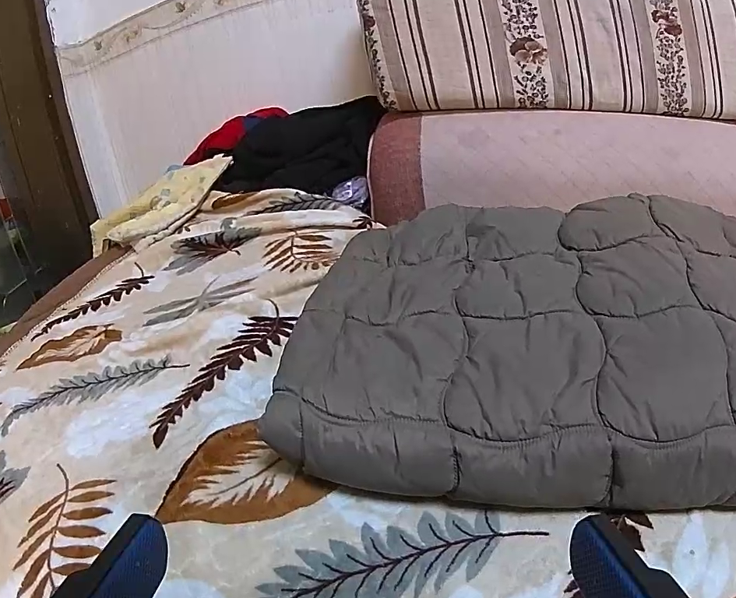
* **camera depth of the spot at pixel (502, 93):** 754 millimetres
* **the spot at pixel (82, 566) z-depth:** 264 millimetres
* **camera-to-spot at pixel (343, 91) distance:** 1024 millimetres
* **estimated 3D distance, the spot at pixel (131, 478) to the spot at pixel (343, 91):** 933 millimetres
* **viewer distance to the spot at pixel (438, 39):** 739 millimetres
